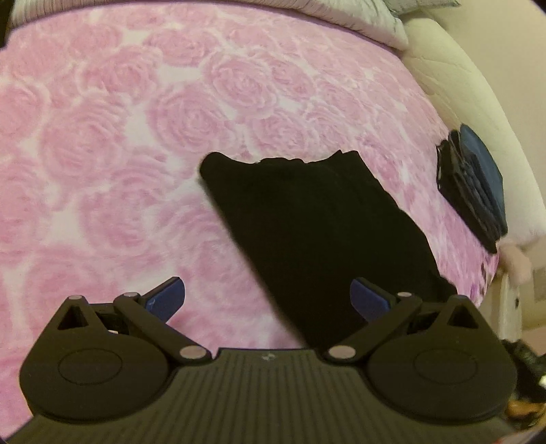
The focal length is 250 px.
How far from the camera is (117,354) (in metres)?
0.06

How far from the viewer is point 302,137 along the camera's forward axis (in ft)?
1.25

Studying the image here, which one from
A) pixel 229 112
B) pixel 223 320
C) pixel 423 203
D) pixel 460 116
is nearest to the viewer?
pixel 223 320

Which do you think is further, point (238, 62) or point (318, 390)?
point (238, 62)

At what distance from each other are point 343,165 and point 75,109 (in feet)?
1.34

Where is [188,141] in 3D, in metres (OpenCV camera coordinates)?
(-0.105, -0.105, 0.296)

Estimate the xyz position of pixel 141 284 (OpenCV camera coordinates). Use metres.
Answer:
(-0.128, 0.058, 0.220)

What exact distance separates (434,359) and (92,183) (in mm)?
318

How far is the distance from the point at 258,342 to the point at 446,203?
57.8 centimetres

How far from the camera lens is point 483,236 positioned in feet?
1.91

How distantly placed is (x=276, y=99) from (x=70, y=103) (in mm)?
325

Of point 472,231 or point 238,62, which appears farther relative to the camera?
point 472,231

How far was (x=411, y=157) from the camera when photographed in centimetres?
51.9

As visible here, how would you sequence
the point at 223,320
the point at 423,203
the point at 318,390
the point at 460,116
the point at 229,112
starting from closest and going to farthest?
the point at 318,390 < the point at 223,320 < the point at 229,112 < the point at 423,203 < the point at 460,116

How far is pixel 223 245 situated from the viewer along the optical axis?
27.0cm

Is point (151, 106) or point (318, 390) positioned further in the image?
point (151, 106)

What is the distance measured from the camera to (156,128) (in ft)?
0.93

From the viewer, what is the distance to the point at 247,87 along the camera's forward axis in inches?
14.56

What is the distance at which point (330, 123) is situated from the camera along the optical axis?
0.42 metres

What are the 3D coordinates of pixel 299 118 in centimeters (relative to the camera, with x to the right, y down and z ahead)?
(4.4, -17.7, 39.4)

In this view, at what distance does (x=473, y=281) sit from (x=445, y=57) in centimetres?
78.9

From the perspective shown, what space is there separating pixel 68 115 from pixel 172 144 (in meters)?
0.17

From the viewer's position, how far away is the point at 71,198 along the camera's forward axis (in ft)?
0.71
